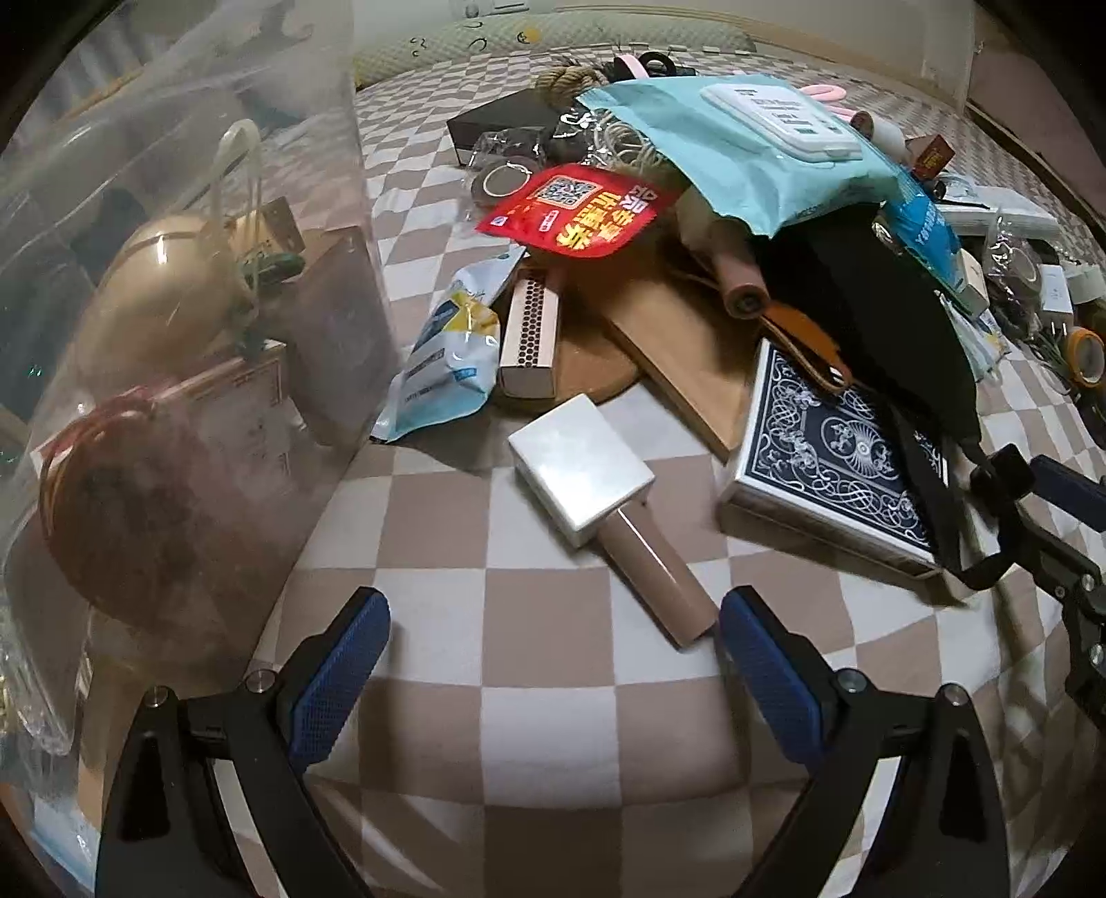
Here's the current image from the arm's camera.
Check whether the tan handle at (631, 537) measures more than 3.1 centimetres from side to side.
Answer:
no
